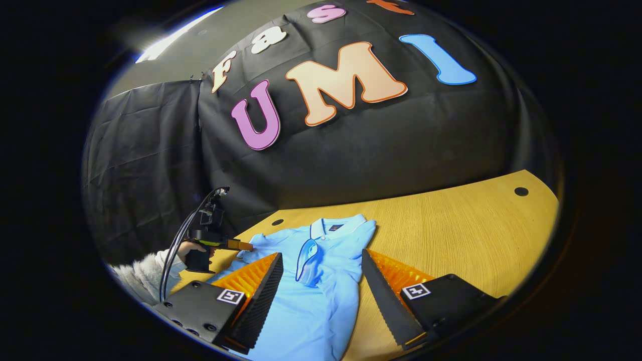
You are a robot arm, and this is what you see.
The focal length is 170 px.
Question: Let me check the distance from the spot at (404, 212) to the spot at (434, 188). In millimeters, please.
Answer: 169 millimeters.

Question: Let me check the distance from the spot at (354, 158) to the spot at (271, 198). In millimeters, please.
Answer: 437 millimeters.

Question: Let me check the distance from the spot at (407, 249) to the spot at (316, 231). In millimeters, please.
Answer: 256 millimeters.

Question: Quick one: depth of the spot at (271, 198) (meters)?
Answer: 0.73 meters.

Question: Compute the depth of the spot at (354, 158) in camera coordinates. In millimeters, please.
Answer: 512 millimeters.

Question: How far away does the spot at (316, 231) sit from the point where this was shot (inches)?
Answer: 17 inches.

